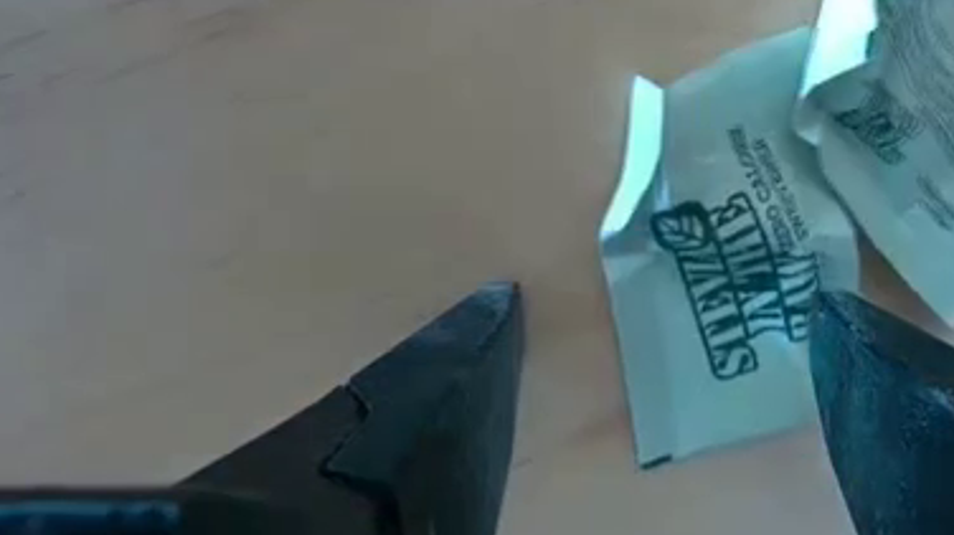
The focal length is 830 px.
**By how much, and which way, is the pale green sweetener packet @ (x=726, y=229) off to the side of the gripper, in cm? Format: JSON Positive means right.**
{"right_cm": 0.6}

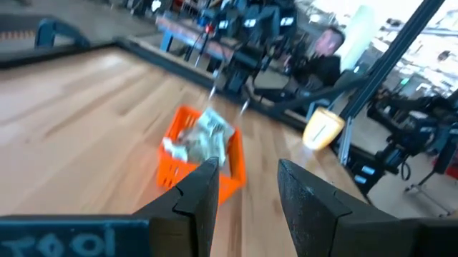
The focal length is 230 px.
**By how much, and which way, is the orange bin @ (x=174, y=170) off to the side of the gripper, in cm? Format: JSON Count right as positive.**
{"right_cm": -7.8}

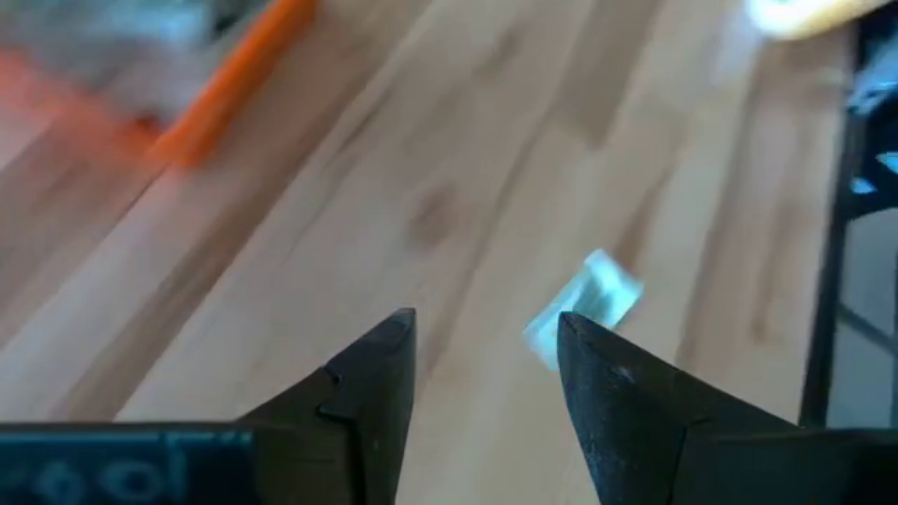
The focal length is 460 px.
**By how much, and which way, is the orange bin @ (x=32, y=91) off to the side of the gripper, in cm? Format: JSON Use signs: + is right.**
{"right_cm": -18.0}

